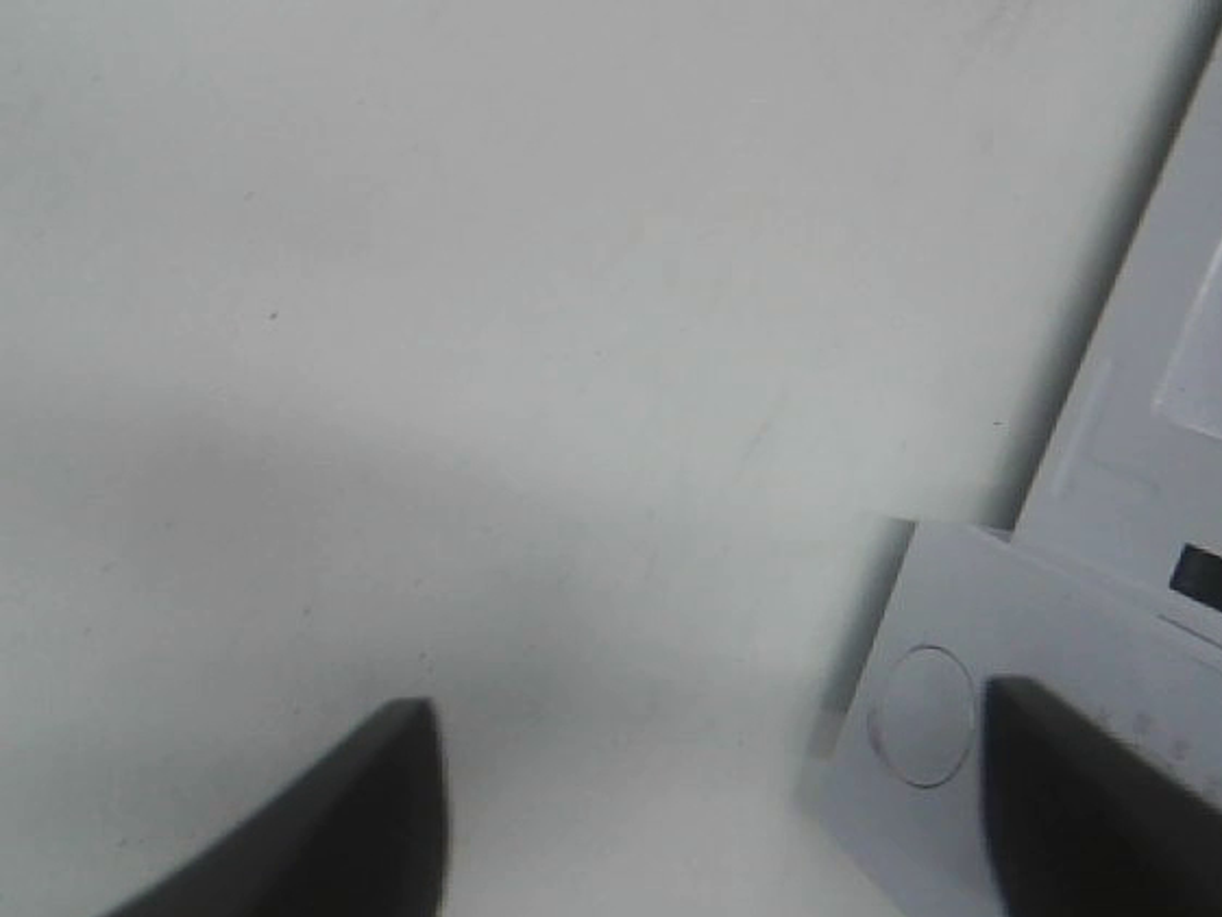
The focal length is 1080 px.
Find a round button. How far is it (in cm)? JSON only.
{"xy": [922, 717], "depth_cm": 28.4}
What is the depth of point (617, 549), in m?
0.278
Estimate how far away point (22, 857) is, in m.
0.239
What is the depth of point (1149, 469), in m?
0.250
